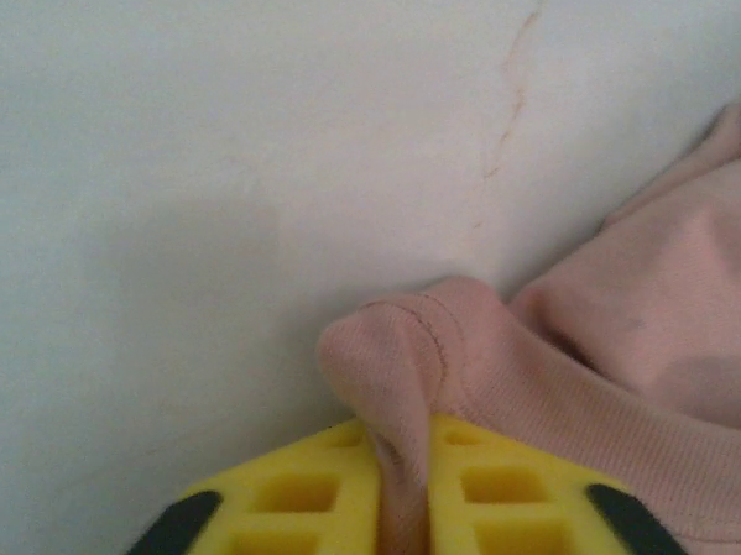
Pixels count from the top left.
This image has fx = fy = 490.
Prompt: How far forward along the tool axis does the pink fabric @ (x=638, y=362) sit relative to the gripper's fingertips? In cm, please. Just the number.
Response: 1.4

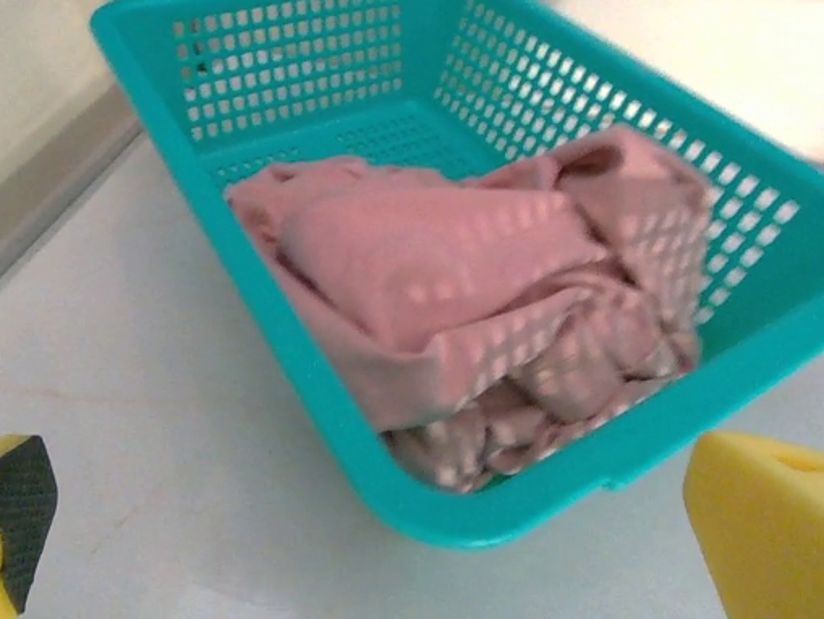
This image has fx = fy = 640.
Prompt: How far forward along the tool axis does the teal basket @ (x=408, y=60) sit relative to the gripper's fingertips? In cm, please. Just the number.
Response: 40.7

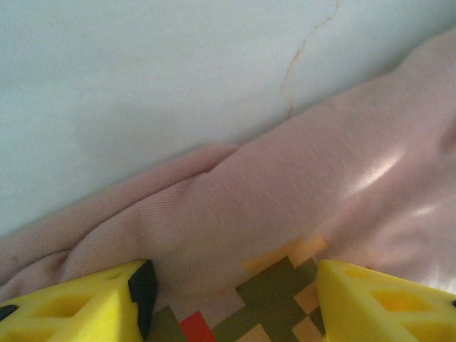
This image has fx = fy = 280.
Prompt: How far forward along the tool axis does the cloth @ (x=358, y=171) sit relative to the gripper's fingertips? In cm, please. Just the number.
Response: 1.7

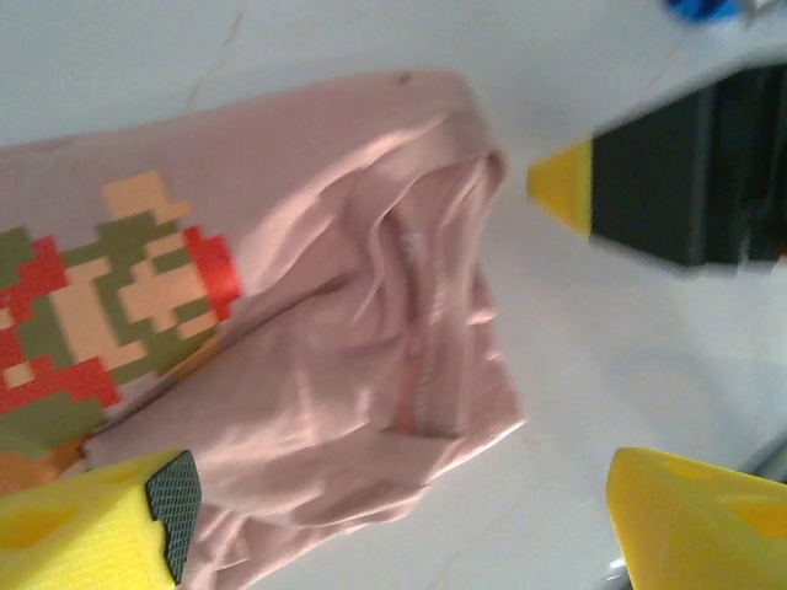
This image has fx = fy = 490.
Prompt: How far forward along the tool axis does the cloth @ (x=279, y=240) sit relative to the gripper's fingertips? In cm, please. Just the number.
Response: 12.6

